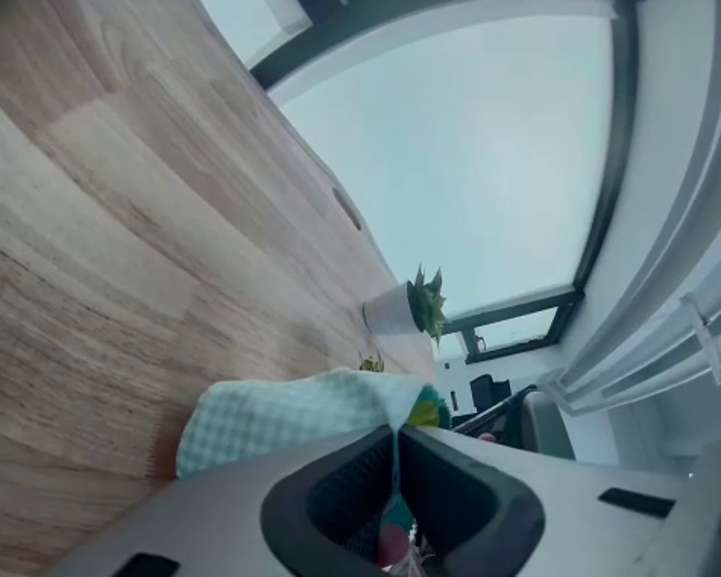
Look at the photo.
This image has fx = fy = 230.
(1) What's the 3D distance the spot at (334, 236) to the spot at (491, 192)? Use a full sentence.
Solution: distance from the spot at (334, 236) to the spot at (491, 192) is roughly 77.1 centimeters
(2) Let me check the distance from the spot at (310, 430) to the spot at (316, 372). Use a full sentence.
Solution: The spot at (310, 430) and the spot at (316, 372) are 17.7 centimeters apart.
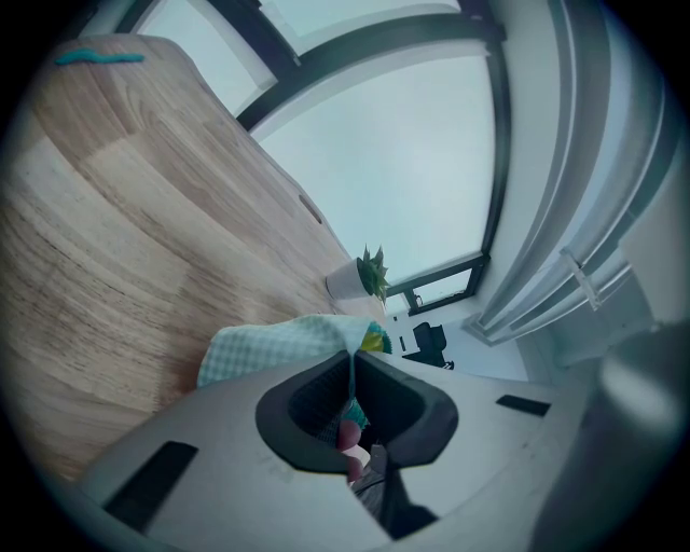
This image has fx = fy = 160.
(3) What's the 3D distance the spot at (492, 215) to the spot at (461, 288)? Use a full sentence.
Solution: distance from the spot at (492, 215) to the spot at (461, 288) is roughly 121.1 centimeters
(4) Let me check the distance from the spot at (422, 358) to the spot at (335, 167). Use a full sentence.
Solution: The spot at (422, 358) and the spot at (335, 167) are 210.1 centimeters apart.
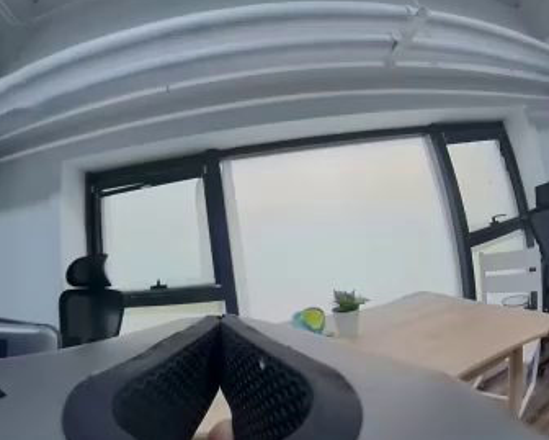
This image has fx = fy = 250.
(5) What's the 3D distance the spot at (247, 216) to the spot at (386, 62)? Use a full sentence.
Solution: distance from the spot at (247, 216) to the spot at (386, 62) is roughly 122.6 centimeters
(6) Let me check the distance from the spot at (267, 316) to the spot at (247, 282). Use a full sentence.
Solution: The spot at (267, 316) and the spot at (247, 282) are 25.2 centimeters apart.
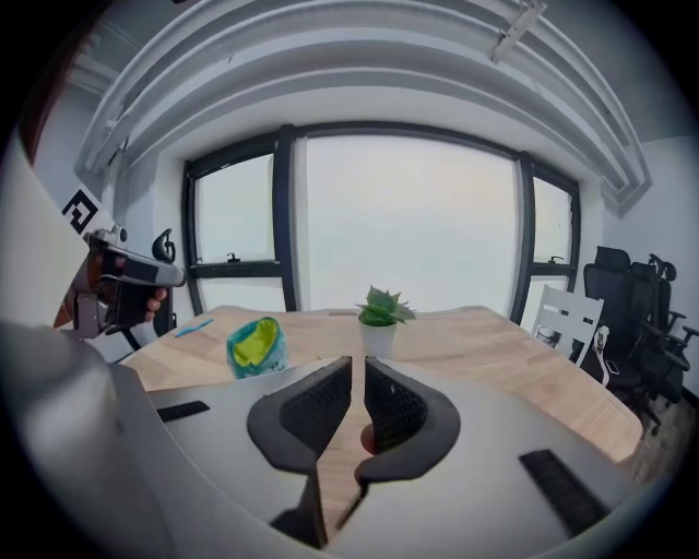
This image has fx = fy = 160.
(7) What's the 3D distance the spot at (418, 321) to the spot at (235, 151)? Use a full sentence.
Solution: distance from the spot at (418, 321) to the spot at (235, 151) is roughly 147.4 centimeters
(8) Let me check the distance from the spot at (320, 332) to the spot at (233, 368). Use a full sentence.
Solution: The spot at (320, 332) and the spot at (233, 368) are 35.8 centimeters apart.
